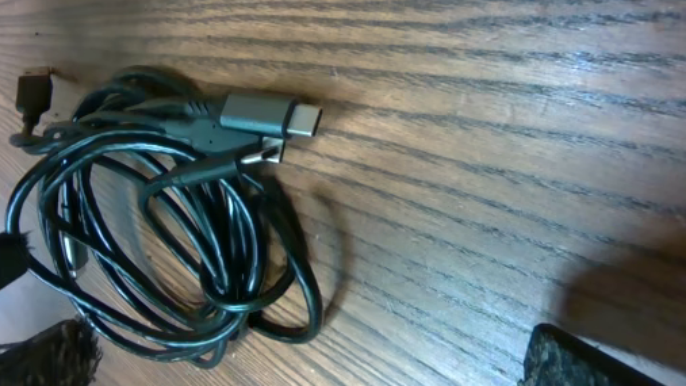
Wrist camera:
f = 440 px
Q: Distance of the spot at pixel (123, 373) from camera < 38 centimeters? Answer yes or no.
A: yes
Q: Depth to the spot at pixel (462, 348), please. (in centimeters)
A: 12.2 centimeters
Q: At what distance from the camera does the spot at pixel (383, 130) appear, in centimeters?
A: 11.6 centimeters
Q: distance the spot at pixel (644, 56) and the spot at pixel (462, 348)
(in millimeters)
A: 81 millimeters
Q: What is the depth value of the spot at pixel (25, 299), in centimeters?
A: 38.5 centimeters
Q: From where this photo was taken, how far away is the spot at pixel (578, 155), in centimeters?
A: 9.2 centimeters
